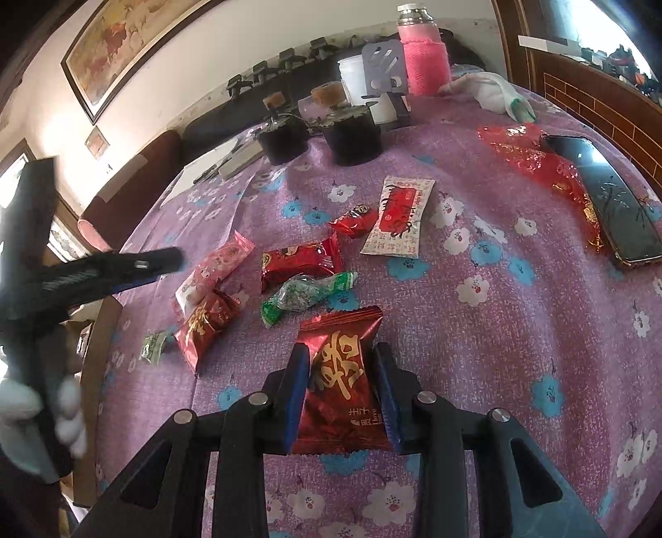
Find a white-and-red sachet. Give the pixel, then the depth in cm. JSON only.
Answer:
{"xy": [399, 215], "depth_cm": 16.5}

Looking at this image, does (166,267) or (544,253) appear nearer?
(544,253)

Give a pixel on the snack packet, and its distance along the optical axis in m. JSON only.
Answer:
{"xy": [341, 381], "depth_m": 0.104}

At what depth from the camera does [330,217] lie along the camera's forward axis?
20.7 centimetres

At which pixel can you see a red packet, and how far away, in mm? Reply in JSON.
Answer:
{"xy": [300, 263], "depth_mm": 170}

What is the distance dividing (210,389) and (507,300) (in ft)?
0.64

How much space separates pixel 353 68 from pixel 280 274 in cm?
29.2

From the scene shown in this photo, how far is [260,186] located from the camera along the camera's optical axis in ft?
0.97

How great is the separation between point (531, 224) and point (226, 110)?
165.4 cm

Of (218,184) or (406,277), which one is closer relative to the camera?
(406,277)

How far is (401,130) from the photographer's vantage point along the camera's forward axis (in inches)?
10.22

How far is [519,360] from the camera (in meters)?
0.10

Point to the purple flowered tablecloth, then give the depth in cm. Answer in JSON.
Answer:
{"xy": [497, 331], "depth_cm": 11.0}

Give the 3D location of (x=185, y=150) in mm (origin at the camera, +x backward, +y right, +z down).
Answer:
(-1315, -1024, -899)

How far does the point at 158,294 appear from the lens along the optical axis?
0.803 feet

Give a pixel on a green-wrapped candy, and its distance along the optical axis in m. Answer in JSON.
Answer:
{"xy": [306, 294], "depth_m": 0.154}

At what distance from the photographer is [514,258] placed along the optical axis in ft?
0.42

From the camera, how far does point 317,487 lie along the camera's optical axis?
9.7cm

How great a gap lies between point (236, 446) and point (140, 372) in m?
0.21

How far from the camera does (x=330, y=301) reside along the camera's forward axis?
0.522ft

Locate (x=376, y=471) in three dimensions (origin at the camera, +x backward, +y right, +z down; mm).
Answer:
(-94, 18, 87)
